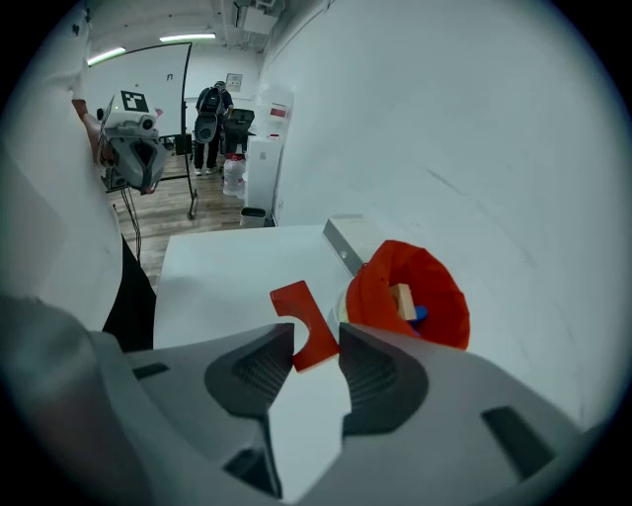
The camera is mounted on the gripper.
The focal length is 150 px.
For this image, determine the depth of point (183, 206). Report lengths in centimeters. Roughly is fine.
138 centimeters.
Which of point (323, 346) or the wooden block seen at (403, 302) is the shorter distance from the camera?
Point (323, 346).
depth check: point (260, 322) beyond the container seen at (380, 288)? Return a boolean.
True
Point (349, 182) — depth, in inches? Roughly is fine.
22 inches.
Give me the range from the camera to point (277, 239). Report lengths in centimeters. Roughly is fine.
42 centimeters.
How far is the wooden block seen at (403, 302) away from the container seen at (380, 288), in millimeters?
101 millimeters.
